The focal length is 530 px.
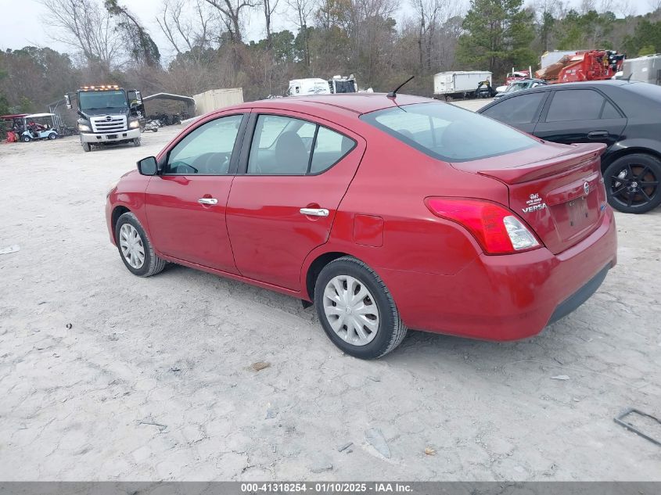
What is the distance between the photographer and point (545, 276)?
111 inches

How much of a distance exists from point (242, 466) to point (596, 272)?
7.88 ft

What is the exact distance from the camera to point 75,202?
1030 cm

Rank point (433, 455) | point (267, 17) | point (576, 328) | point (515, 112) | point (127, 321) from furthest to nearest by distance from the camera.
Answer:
point (267, 17) → point (515, 112) → point (127, 321) → point (576, 328) → point (433, 455)

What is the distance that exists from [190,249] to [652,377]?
3.55 metres

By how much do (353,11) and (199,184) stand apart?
2478 inches

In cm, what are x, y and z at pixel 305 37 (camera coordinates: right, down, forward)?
(-298, -2492, 6259)

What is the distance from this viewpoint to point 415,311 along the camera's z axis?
3111 millimetres

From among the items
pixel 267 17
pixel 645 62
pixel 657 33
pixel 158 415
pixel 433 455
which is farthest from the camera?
pixel 267 17

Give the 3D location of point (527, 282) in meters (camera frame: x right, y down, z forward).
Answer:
(1.04, 0.19, 2.77)

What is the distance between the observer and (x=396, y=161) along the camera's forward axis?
318 centimetres

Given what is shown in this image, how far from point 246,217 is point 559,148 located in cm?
225

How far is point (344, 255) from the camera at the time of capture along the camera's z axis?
3434 mm

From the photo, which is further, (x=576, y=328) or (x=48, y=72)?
(x=48, y=72)

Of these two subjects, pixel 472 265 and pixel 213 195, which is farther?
pixel 213 195

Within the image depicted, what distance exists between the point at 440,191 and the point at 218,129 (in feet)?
7.34

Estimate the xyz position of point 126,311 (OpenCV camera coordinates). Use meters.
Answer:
(-1.82, 0.57, 4.69)

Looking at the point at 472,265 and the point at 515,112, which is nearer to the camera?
the point at 472,265

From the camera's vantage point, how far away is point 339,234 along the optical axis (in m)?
3.33

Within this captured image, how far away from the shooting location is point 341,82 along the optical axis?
1411 inches

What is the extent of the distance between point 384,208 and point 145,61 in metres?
64.4

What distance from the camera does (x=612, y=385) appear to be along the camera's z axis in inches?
122

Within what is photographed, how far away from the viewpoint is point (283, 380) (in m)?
3.40
